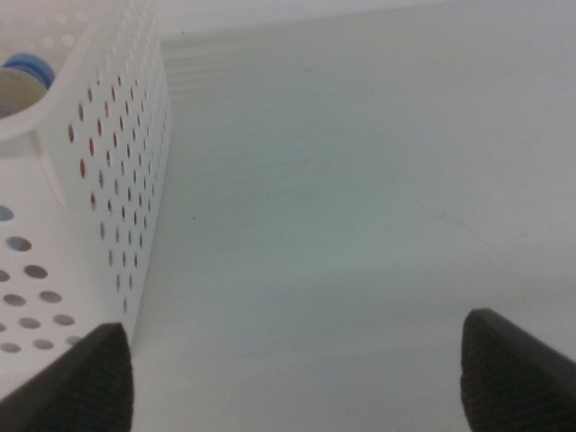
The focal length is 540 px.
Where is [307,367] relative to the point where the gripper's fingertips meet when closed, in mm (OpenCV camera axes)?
(6, 39, 129)

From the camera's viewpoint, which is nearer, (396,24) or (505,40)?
(505,40)

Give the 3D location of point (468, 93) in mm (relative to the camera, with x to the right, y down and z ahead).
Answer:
(143, -97, 432)

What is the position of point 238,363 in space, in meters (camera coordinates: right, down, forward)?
(-0.023, 0.069, 0.254)

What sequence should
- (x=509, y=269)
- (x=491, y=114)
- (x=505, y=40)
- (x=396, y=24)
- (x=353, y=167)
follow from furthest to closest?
(x=396, y=24)
(x=505, y=40)
(x=491, y=114)
(x=353, y=167)
(x=509, y=269)

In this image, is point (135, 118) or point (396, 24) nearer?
point (135, 118)

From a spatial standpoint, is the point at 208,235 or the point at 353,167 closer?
the point at 208,235

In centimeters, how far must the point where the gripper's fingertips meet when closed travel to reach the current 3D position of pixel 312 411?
12.4

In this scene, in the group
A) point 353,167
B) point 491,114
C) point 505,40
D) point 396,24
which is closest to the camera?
point 353,167

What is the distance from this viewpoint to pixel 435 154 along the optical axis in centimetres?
37.2

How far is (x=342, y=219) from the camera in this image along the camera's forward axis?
32.7 cm

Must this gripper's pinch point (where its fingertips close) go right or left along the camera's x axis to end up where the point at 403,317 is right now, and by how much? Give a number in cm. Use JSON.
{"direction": "right", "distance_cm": 5.4}

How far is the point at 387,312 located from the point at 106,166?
0.151m

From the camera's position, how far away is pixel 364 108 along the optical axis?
42.9cm

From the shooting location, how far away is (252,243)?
0.318 meters

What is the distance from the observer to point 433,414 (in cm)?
22.7

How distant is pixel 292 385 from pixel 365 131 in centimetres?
22.0

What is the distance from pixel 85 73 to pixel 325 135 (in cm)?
21.5

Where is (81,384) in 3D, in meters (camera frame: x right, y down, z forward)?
(-0.034, 0.028, 0.091)

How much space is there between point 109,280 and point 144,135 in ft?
0.356

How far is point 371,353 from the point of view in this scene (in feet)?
0.827

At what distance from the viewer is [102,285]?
9.34 inches

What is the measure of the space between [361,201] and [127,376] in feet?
0.801

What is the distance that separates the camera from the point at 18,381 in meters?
0.262

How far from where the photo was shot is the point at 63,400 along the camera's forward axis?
8.5 centimetres

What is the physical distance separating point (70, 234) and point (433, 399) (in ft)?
0.536

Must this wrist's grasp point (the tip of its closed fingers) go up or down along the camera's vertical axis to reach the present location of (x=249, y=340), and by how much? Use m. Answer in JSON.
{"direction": "down", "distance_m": 0.029}
